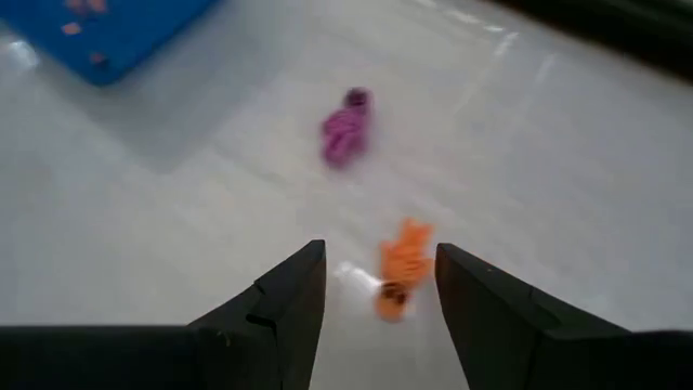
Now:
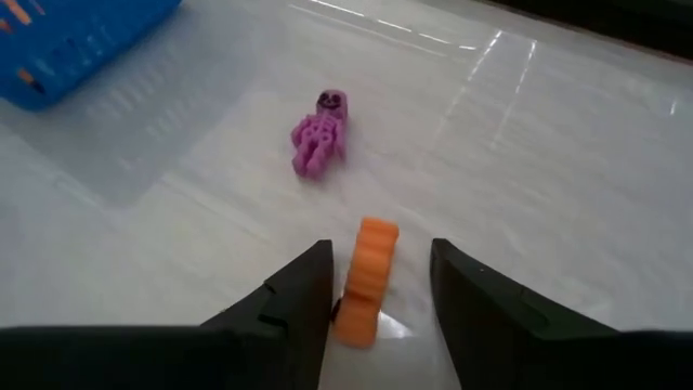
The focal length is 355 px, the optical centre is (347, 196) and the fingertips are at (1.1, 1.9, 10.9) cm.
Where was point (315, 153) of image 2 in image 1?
[340, 143]
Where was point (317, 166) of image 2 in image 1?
[342, 155]
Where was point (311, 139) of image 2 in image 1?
[337, 131]
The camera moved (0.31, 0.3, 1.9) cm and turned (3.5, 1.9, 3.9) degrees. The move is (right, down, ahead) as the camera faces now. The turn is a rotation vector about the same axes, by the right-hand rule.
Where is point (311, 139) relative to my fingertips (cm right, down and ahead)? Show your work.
Same point in image 1: (337, 131)
Lens distortion: small, but the parallax is too slight for a reliable depth
Depth by eye ≈ 14.6 cm
Right of the camera = (x − centre x) × depth ÷ focal length = (311 − 347) × 14.6 ÷ 355 = -1.5 cm
Down from the camera = (y − centre y) × depth ÷ focal length = (139 − 196) × 14.6 ÷ 355 = -2.3 cm
From the fingertips = (right, down, depth) − fingertips = (-1.5, -2.3, 14.6) − (1.1, 1.9, 10.9) = (-2.6, -4.2, 3.7) cm
Between the fingers? no
